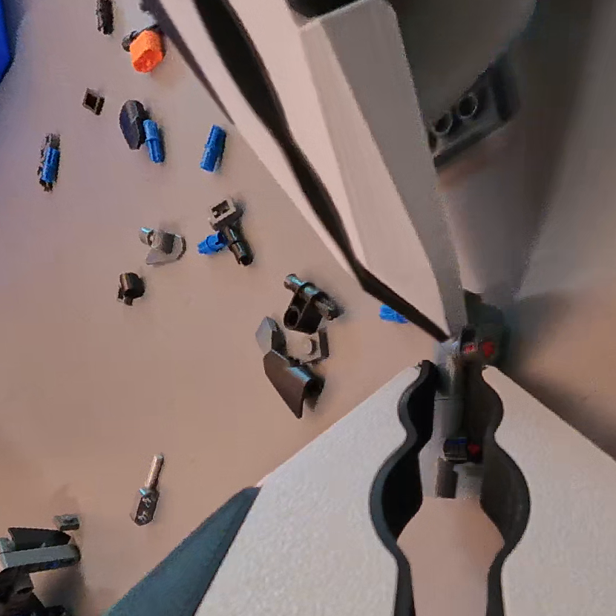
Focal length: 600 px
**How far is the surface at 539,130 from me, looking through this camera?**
It's 147 millimeters away.

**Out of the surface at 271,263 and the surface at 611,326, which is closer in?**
It's the surface at 611,326.

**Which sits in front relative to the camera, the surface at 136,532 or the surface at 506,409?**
It looks like the surface at 506,409 is nearer.

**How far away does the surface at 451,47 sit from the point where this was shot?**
Somewhere near 120 millimeters.

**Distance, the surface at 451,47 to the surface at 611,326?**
Around 64 millimeters, point to point.

